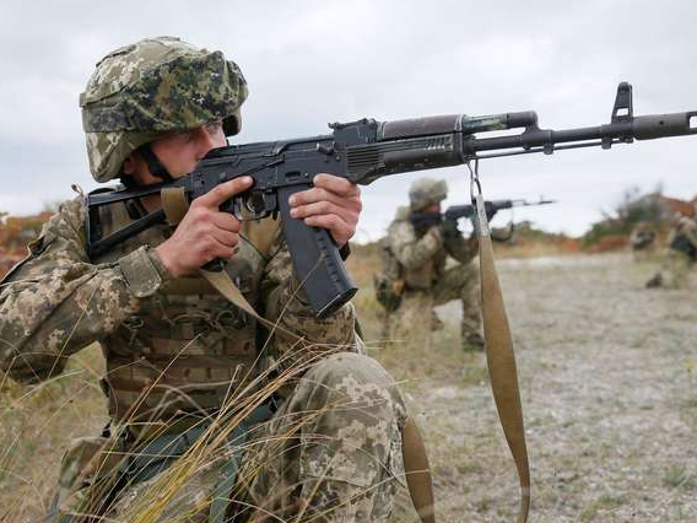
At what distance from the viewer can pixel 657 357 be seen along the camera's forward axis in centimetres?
678

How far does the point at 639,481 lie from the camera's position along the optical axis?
3.53 meters

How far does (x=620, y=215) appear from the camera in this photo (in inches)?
1233

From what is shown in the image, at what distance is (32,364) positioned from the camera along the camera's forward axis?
2.32m

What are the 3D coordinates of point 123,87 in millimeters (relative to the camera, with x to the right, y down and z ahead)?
(-761, -587, 2505)

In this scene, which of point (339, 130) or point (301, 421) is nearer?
point (301, 421)

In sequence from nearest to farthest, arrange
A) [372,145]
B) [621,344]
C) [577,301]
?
[372,145] < [621,344] < [577,301]

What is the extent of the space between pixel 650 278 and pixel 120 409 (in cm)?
1491

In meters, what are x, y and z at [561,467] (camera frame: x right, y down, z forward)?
(1.09, 1.06, 3.81)

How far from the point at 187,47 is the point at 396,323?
17.0ft

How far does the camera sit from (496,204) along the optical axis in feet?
27.9

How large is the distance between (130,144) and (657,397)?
4255mm

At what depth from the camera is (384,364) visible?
576 centimetres

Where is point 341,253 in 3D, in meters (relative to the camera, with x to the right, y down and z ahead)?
(-0.02, -0.03, 2.46)

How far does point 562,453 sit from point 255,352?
7.11 ft

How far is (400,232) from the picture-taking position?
8.46 meters

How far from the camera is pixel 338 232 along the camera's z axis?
2.39 m

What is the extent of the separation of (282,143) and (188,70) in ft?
1.40

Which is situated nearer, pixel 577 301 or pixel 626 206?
pixel 577 301

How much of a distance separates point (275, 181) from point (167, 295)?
559mm

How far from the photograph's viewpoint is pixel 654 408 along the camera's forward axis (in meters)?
4.99

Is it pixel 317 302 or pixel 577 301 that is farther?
pixel 577 301

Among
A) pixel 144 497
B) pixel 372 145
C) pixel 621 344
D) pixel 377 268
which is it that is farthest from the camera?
pixel 377 268
